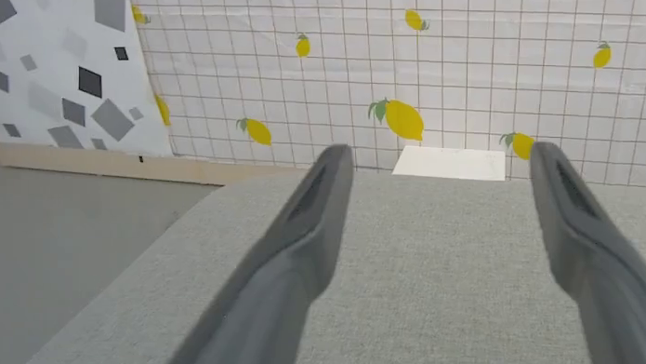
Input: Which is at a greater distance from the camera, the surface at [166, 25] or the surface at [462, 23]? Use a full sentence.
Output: Depth comparison of the surface at [166, 25] and the surface at [462, 23]: the farther is the surface at [166, 25].
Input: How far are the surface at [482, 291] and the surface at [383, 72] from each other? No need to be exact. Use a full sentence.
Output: A string stretched from the surface at [482, 291] to the surface at [383, 72] would measure 670 mm.
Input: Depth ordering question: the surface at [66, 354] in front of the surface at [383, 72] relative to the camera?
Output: Yes
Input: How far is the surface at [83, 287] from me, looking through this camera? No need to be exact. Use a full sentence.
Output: The surface at [83, 287] sits 979 mm from the camera.
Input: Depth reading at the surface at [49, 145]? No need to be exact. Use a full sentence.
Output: The surface at [49, 145] is at a depth of 1316 mm.
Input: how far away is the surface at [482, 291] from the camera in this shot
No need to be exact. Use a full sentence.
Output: The depth of the surface at [482, 291] is 302 mm.
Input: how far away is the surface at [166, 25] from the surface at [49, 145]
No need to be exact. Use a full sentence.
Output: From the surface at [49, 145] to the surface at [166, 25] it is 521 mm.
